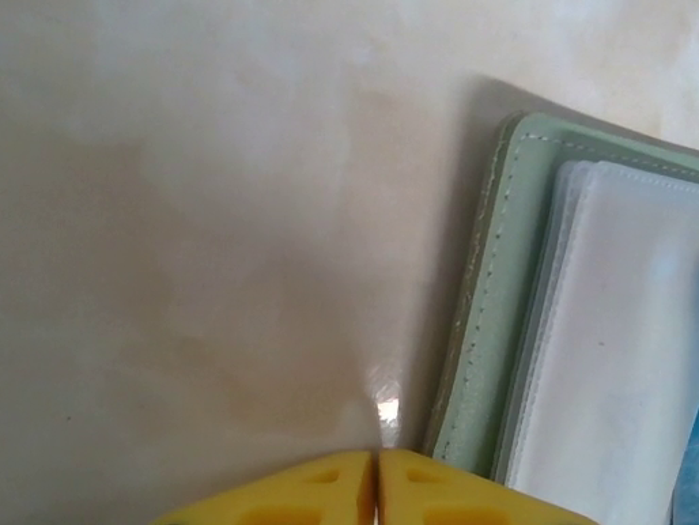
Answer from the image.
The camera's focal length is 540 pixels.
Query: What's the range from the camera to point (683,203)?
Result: 0.092 m from the camera.
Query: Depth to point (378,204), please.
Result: The camera is 0.080 m from point (378,204).
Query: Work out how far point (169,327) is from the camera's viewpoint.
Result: 0.072 m, roughly.
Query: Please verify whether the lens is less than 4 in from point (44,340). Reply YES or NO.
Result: YES
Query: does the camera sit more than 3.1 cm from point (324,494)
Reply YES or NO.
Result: YES
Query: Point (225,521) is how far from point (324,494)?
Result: 0.013 m or so.
